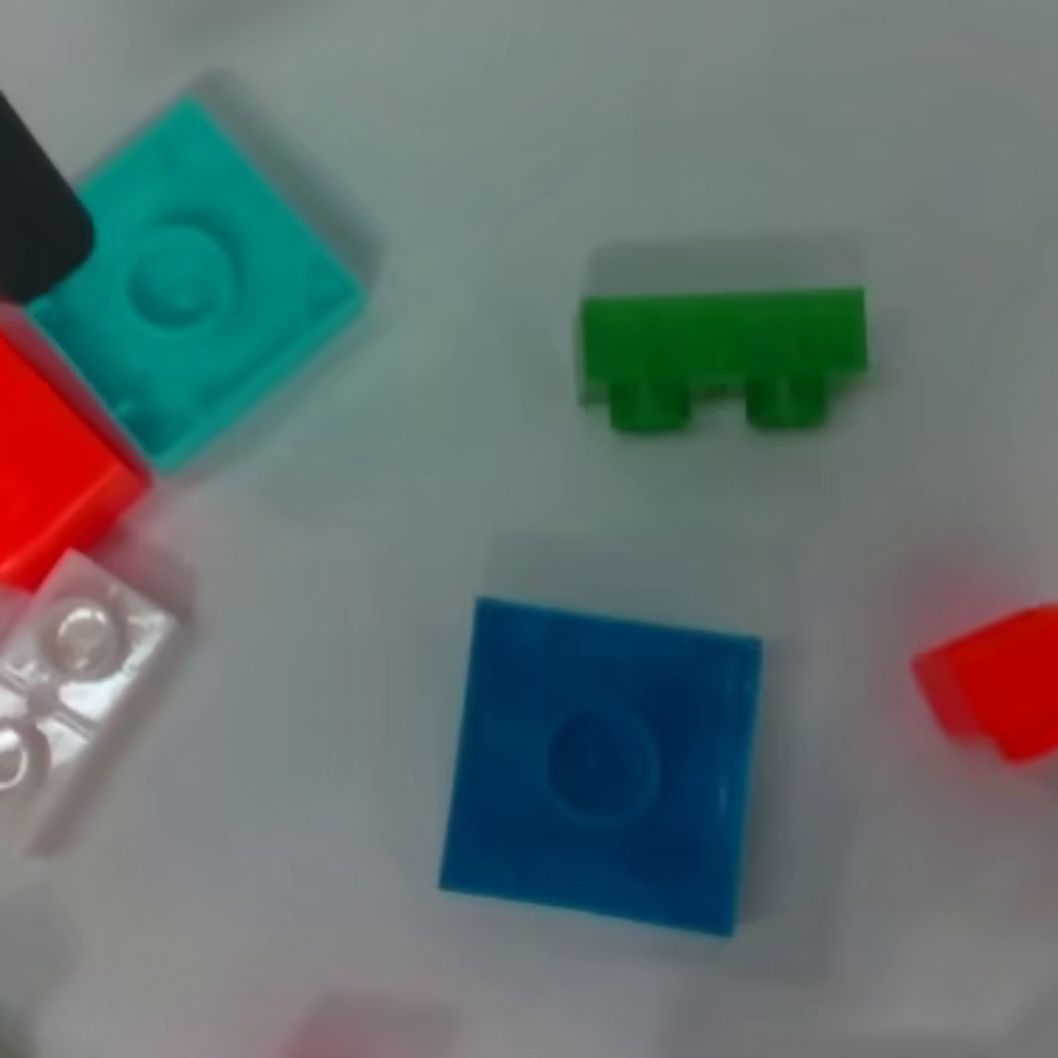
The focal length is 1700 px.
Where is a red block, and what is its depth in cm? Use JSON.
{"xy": [18, 479], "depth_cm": 18.9}
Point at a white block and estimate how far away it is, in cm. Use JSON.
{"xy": [49, 707], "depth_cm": 18.9}
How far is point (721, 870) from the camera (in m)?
0.184
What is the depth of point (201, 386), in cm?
19.6
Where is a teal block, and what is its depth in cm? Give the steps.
Position in the image: (204, 296)
Edges: (86, 178), (268, 388)
Size in pixels = sqrt((268 - 86)^2 + (388 - 178)^2) = 278 px
Physical size ≈ 3.3 cm
Distance from the camera = focal length * physical size / size in pixels = 1700 * 3.3 / 278 = 20.2 cm
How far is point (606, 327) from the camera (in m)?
0.192
